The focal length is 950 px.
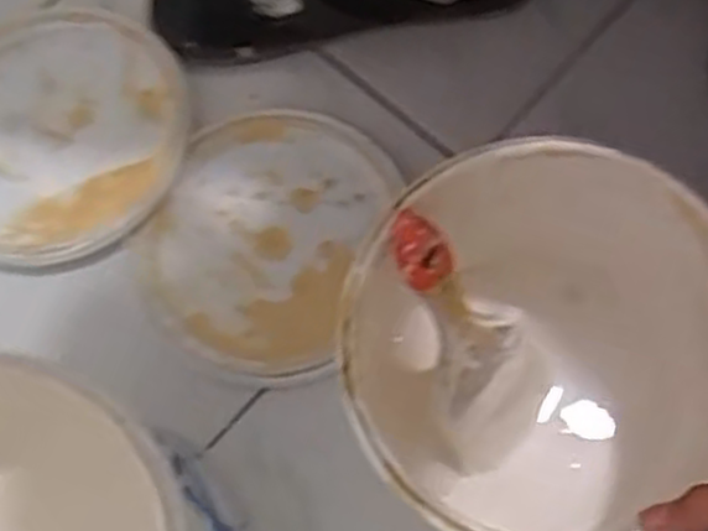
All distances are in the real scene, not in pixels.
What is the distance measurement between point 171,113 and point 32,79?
0.101 meters

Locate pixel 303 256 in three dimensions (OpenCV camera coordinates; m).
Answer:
(-0.031, -0.005, 0.599)

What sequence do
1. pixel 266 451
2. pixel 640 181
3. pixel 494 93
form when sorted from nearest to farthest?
1. pixel 640 181
2. pixel 266 451
3. pixel 494 93

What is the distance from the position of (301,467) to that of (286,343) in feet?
0.248

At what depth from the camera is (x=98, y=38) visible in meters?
0.651

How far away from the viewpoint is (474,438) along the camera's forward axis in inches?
20.21

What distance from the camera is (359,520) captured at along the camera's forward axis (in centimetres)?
55.5

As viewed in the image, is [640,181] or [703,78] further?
[703,78]

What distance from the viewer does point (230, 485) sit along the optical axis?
0.558 metres

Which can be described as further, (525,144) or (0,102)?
(0,102)

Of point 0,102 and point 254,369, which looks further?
point 0,102

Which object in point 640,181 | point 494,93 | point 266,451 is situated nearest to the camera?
point 640,181

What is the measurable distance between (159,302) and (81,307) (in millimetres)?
45

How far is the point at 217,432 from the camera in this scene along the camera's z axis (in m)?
0.568

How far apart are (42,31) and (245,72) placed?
0.464 ft

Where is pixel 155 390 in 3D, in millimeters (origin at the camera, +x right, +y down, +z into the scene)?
(-116, 74, 568)

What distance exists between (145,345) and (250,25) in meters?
0.212

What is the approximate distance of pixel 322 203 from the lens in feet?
1.987

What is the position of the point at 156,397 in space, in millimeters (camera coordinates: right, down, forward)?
(-115, 78, 568)

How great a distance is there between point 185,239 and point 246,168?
0.061 m

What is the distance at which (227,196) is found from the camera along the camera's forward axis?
1.999ft

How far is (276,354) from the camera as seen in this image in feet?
1.909

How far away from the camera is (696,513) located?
0.341m
